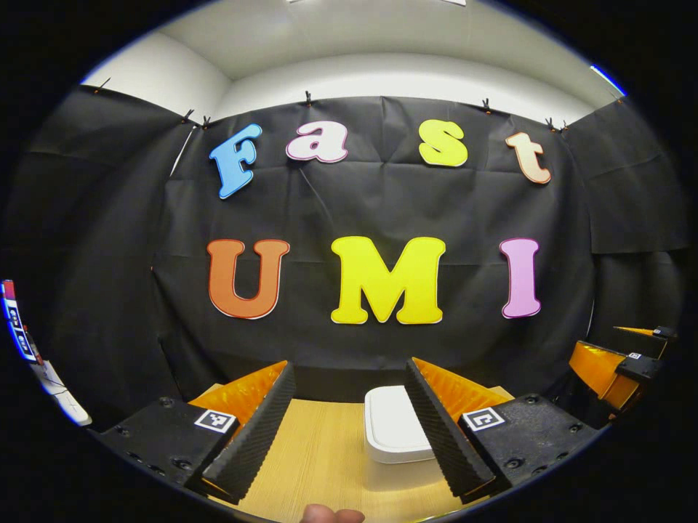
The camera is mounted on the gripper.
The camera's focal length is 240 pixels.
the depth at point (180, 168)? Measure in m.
Approximately 0.718 metres
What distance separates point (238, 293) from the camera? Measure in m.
Approximately 0.673 metres
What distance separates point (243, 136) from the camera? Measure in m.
Approximately 0.738 metres
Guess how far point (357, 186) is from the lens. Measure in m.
Approximately 0.687 metres
